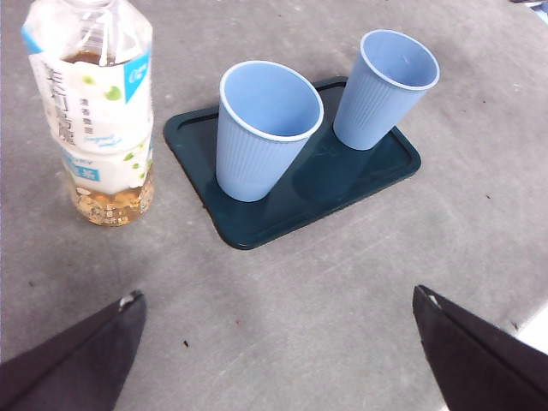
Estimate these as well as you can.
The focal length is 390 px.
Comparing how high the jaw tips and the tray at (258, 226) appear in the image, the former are lower.
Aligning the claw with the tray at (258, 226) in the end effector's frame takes 22 millimetres left and 75 millimetres down.
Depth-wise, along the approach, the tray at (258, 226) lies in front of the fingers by 230 millimetres.
